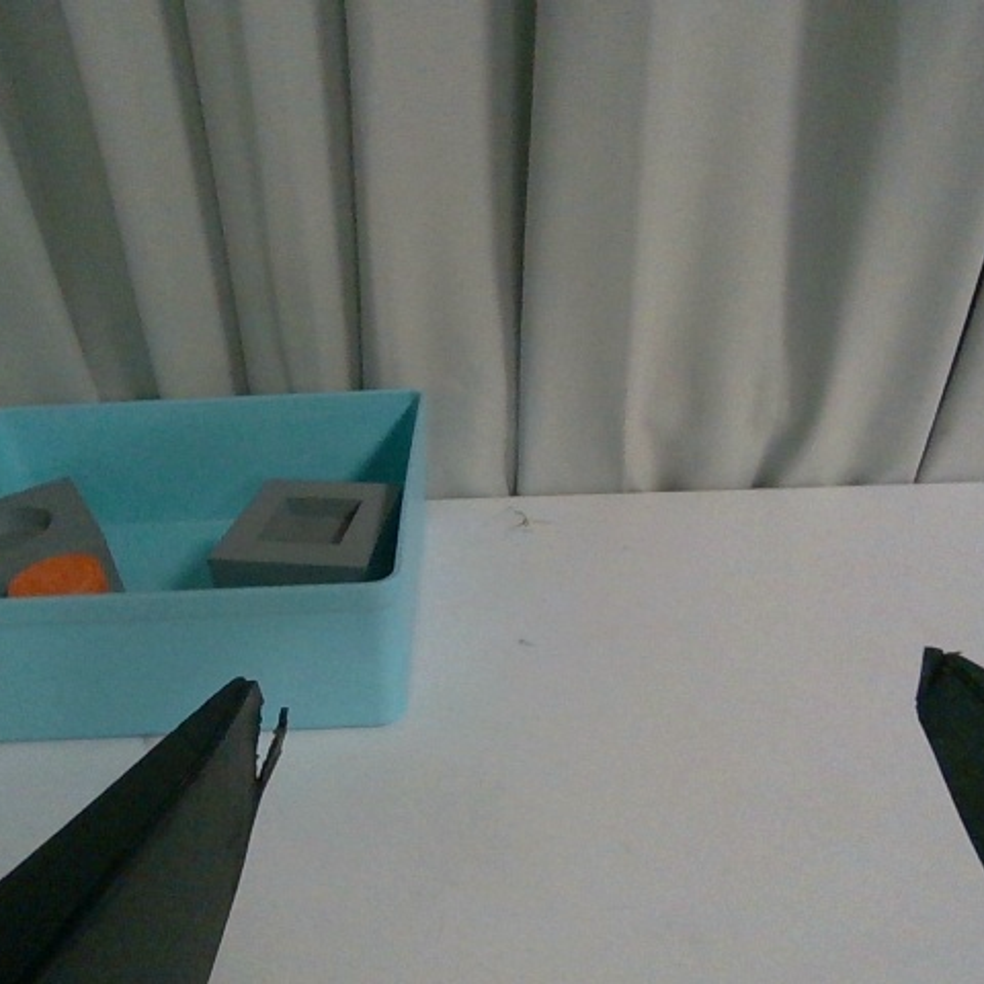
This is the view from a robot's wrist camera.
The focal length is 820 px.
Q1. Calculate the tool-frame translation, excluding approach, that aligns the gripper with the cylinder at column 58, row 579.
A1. 24.5 centimeters to the left and 18.7 centimeters down

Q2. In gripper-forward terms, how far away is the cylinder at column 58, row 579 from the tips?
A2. 28.4 centimeters

